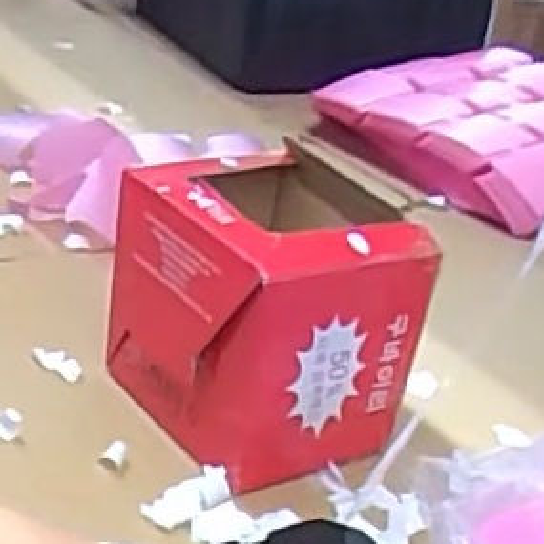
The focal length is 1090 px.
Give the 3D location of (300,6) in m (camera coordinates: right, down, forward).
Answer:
(0.033, -0.318, 1.391)

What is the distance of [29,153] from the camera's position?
1011 millimetres

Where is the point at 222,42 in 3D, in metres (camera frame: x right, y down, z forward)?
(-0.068, -0.304, 1.525)

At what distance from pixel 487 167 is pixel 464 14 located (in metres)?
0.455

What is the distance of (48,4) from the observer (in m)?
1.536

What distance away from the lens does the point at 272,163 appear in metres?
0.695

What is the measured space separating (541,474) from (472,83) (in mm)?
806

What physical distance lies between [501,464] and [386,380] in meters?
0.146

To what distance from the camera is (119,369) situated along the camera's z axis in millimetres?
709

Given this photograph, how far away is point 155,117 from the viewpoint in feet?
4.187

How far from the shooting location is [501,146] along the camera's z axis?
1.090 meters

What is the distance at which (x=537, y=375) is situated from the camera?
2.873 feet

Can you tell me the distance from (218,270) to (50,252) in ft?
1.073

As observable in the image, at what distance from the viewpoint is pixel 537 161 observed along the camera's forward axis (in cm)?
108.5

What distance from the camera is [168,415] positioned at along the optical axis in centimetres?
65.3

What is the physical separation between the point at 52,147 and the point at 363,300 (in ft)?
1.593

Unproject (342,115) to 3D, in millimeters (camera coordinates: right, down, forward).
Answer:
(73, -162, 1190)
